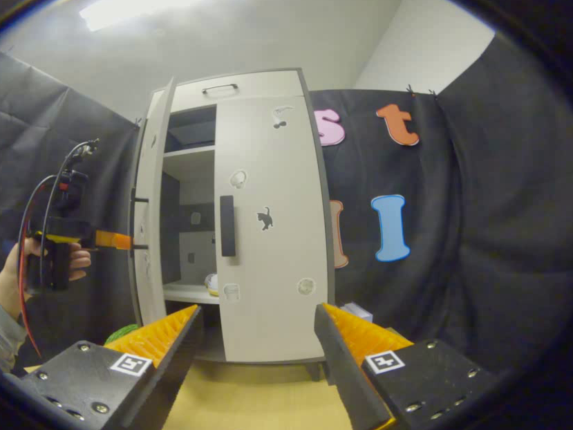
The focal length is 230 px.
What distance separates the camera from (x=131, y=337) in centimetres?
7.8

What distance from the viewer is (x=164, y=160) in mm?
592

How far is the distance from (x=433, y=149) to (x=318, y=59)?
5.158 ft

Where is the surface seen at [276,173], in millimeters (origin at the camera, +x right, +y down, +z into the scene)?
(-24, -115, 540)

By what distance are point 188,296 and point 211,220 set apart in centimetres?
38.7

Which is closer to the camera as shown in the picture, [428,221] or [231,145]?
[231,145]

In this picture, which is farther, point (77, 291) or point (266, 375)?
point (77, 291)

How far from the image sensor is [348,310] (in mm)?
621

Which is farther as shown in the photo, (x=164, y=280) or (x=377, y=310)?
(x=377, y=310)

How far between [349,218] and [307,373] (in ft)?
2.319

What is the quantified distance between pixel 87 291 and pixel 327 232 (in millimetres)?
1133

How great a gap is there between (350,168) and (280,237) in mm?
620

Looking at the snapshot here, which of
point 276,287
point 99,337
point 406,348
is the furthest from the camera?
point 99,337

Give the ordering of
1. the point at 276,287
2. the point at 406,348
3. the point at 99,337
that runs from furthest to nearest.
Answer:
the point at 99,337, the point at 276,287, the point at 406,348

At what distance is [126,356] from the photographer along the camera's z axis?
0.178 ft

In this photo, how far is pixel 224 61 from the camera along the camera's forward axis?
4.878ft

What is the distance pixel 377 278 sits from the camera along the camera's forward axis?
90.2 centimetres

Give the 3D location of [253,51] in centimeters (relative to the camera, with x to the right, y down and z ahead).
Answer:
(-22.5, -162.5, 142.7)

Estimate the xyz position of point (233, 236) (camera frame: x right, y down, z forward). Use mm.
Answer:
(-121, 57, 492)

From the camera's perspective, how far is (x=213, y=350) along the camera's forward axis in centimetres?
50.7

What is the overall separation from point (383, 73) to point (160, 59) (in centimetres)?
191.3

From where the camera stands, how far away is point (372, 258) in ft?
2.997

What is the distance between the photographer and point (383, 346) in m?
0.084
